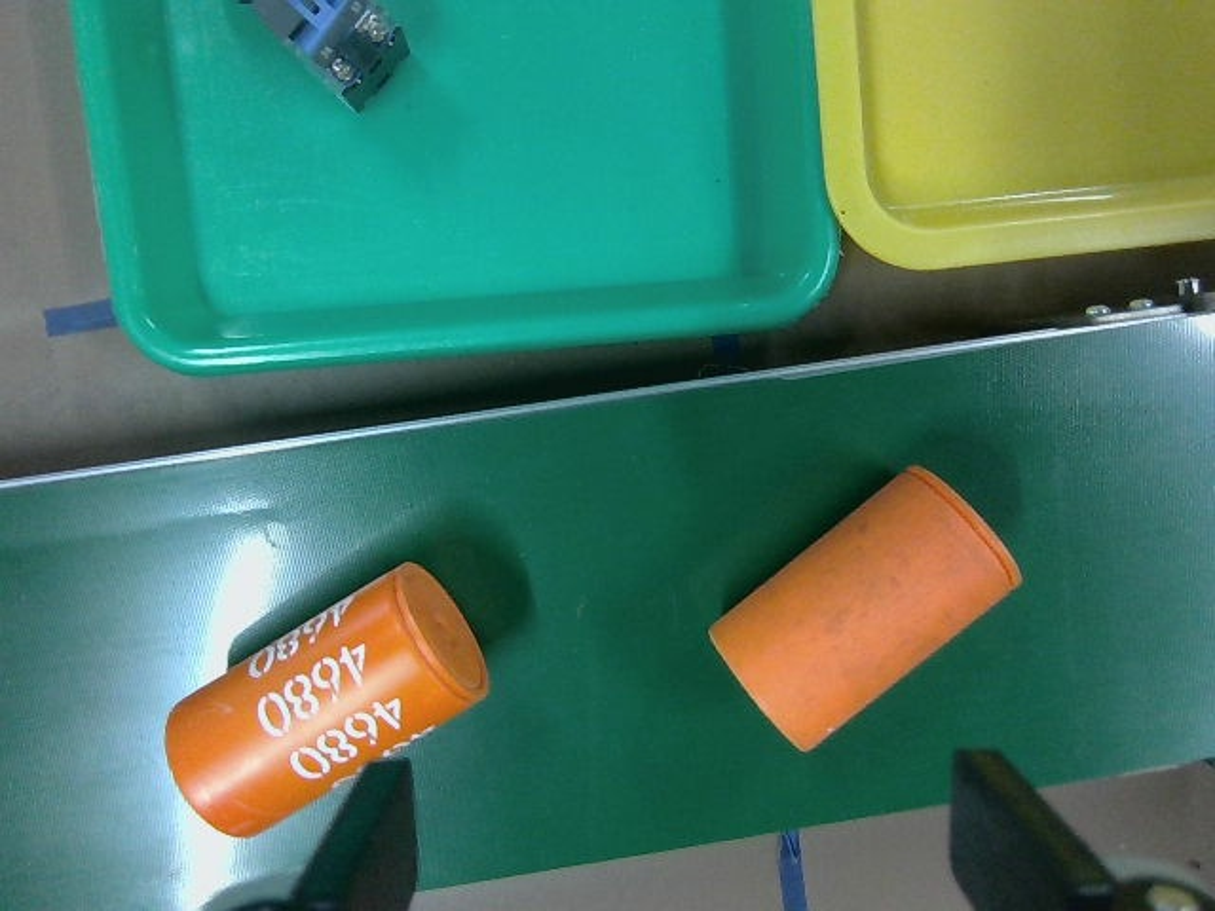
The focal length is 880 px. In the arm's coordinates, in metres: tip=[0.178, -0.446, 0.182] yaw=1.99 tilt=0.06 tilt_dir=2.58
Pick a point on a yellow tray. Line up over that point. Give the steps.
Yellow tray: pixel (1028, 128)
Where the gripper would land: (629, 608)
Offset right in the image ≈ 0.158 m
Offset up in the image ≈ 0.165 m
Image right, in the arm's axes = (cos(yaw), sin(yaw)) = (cos(1.99), sin(1.99)) = (-0.407, 0.913)
Image up, in the arm's axes = (-sin(yaw), cos(yaw)) = (-0.913, -0.407)
Move = offset right × image right + offset up × image up = 0.158 × (-0.407, 0.913) + 0.165 × (-0.913, -0.407) = (-0.215, 0.077) m
Goal = tip + move = (0.178, -0.446) + (-0.215, 0.077) = (-0.037, -0.369) m
Length of the move = √((-0.215)² + 0.077²) = 0.228 m
Lined up before moving (within 0.02 m)? 0.228 ≥ 0.02, so no
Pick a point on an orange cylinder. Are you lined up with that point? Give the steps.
Orange cylinder: pixel (386, 665)
Where the gripper would land: (629, 608)
Offset right in the image ≈ -0.070 m
Offset up in the image ≈ -0.005 m
Image right, in the arm's axes = (cos(yaw), sin(yaw)) = (cos(1.99), sin(1.99)) = (-0.407, 0.913)
Image up, in the arm's axes = (-sin(yaw), cos(yaw)) = (-0.913, -0.407)
Move = offset right × image right + offset up × image up = -0.070 × (-0.407, 0.913) + (-0.005) × (-0.913, -0.407) = (0.033, -0.062) m
Goal = tip + move = (0.178, -0.446) + (0.033, -0.062) = (0.211, -0.508) m
Length of the move = √(0.033² + (-0.062)²) = 0.070 m
Lined up (within 0.02 m)? 0.070 ≥ 0.02, so no
